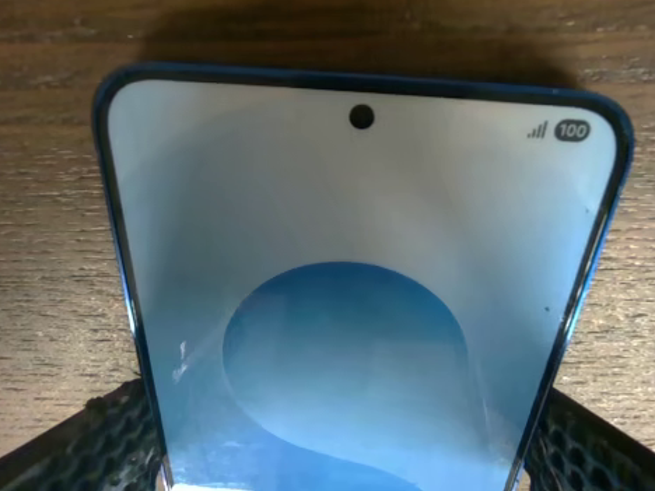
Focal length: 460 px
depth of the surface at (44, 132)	7.5 cm.
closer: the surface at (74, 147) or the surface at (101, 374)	The surface at (74, 147).
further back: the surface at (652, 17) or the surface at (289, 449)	The surface at (289, 449).
